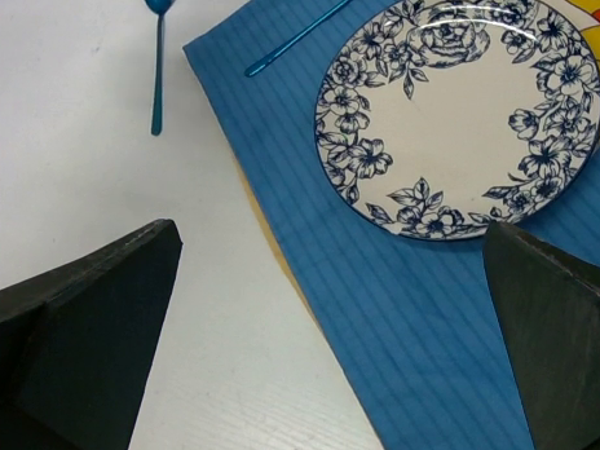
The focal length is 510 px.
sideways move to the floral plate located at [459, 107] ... 4.0 inches right
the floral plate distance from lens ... 15.7 inches
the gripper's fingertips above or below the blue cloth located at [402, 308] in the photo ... above
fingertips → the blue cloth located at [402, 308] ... 9.2 inches
